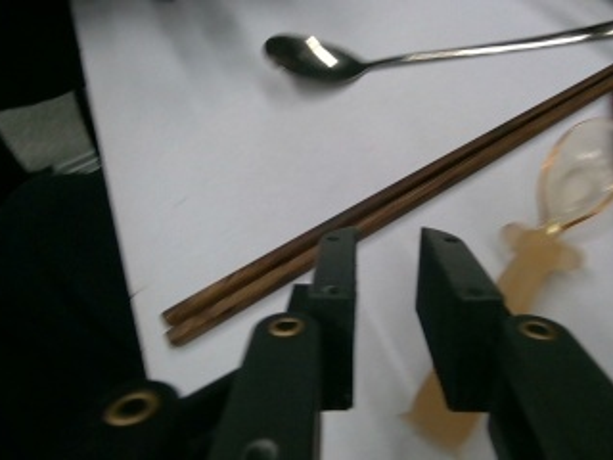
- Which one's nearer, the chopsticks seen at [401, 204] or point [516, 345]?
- point [516, 345]
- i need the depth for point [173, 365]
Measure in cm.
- 15.5 cm
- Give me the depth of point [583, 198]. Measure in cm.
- 14.4 cm
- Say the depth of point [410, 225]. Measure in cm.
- 15.9 cm
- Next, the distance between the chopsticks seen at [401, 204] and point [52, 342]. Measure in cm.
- 22.4 cm
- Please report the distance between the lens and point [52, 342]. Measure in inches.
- 10.2 in
